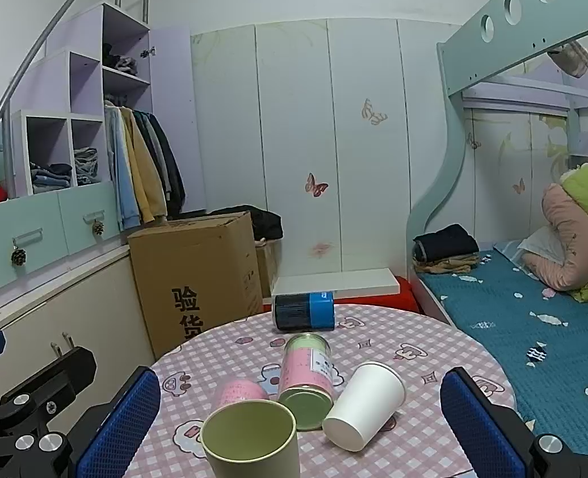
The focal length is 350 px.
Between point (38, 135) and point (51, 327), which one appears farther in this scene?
point (38, 135)

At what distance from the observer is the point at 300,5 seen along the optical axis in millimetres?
1694

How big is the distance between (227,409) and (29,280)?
3.174ft

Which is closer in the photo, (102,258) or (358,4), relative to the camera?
(102,258)

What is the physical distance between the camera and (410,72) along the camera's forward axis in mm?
1721

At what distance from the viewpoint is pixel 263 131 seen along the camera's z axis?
6.097 ft

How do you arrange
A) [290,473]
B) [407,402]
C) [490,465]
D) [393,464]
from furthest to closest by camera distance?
[407,402]
[393,464]
[290,473]
[490,465]

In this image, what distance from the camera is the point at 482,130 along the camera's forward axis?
1.73 meters

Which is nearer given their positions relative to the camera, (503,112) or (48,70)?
(48,70)

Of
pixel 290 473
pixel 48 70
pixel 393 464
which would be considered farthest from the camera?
pixel 48 70

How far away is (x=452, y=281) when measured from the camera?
58.57 inches

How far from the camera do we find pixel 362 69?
68.71 inches

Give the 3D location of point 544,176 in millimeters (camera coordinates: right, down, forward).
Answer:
(1531, -422, 1734)

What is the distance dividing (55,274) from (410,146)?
5.812 feet

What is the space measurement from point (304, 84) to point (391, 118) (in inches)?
19.93

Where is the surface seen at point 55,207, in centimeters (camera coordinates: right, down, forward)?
(-82.4, -12.9, 100.9)

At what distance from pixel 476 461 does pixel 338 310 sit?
0.64 metres

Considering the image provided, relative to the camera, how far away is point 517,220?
1812 millimetres

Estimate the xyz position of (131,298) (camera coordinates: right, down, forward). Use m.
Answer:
(-0.654, 0.227, 1.287)

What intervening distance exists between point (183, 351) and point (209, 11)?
195.0cm

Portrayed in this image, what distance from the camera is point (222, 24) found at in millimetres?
1742

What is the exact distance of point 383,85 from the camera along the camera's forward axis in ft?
5.75

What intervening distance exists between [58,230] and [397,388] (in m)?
1.16
